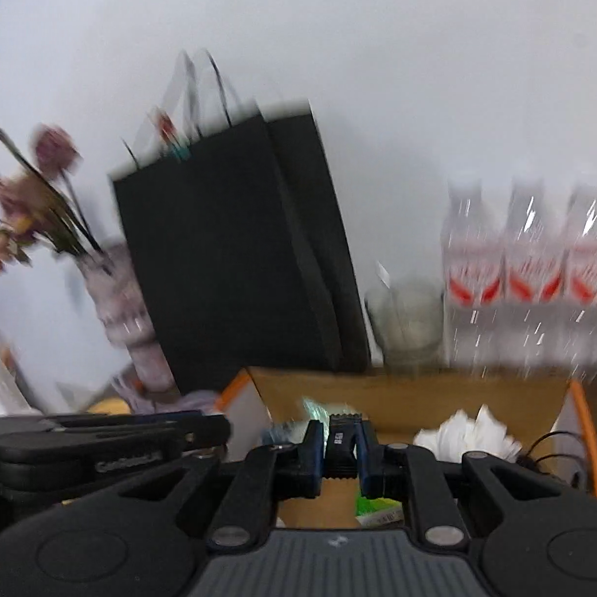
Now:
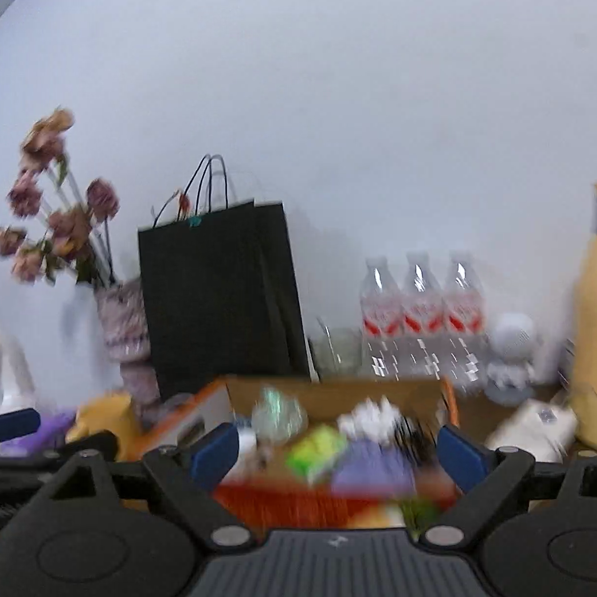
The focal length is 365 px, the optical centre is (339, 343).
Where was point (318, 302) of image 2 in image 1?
[377, 247]
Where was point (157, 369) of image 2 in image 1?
[165, 350]
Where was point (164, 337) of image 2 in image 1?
[166, 311]
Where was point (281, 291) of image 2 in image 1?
[320, 239]
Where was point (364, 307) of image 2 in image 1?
[448, 257]
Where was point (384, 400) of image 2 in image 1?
[483, 412]
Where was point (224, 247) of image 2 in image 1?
[225, 185]
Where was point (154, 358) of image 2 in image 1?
[159, 337]
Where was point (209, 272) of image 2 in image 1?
[208, 223]
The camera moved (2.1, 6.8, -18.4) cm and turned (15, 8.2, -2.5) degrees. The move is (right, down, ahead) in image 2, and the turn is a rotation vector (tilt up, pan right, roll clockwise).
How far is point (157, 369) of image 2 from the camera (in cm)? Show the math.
Match in image 1: (165, 350)
Lens distortion: too large to triangulate
Depth ≈ 59.0 cm
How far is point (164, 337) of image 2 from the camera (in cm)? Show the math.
Match in image 1: (166, 311)
Lens distortion: too large to triangulate
Depth ≈ 57.0 cm
